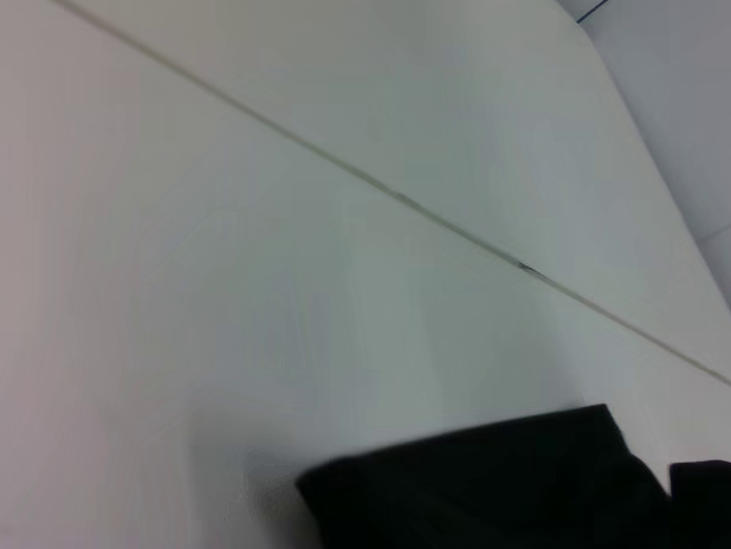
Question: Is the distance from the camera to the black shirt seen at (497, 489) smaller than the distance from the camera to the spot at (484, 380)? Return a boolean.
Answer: True

